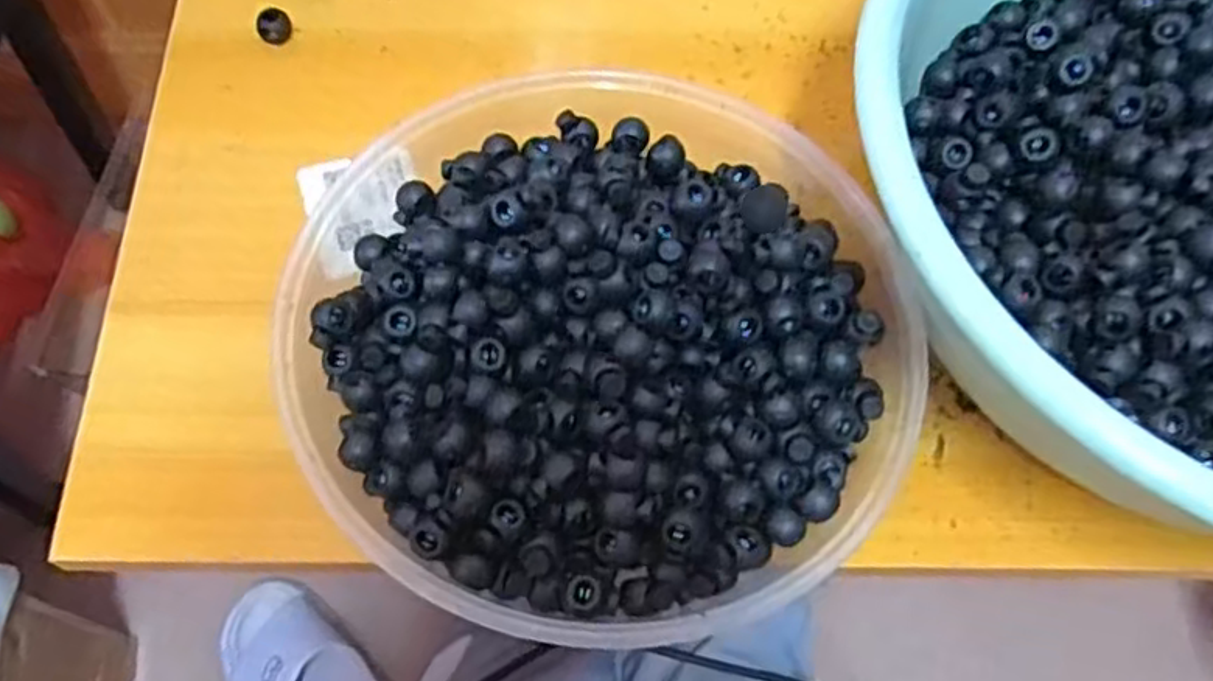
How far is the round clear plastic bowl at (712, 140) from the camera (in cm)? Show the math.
Endpoints: (268, 351), (929, 351)
Physical size ≈ 25.1 cm
Size in pixels = 929 - 268 = 661 px
Focal length ≈ 930 px
Distance from the camera = focal length * physical size / size in pixels = 930 * 25.1 / 661 = 35.3 cm
